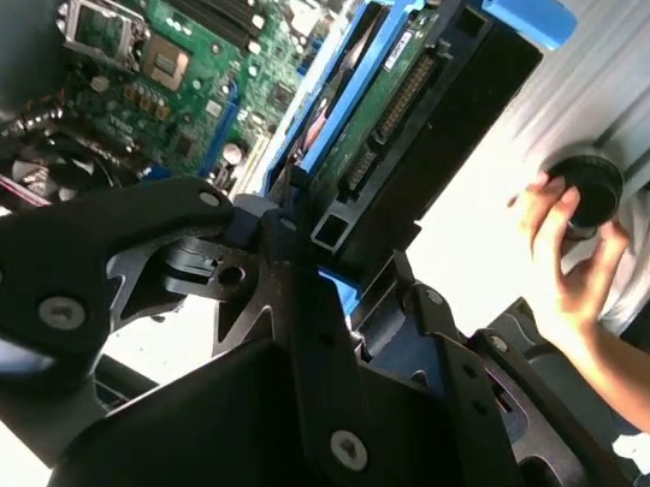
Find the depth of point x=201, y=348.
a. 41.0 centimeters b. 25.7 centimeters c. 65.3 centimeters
c
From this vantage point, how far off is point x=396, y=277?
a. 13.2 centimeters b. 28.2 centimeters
a
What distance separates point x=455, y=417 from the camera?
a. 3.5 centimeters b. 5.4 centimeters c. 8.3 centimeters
c
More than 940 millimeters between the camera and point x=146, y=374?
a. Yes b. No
b
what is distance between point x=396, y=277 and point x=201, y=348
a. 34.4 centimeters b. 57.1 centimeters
b
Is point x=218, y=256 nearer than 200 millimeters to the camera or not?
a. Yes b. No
a
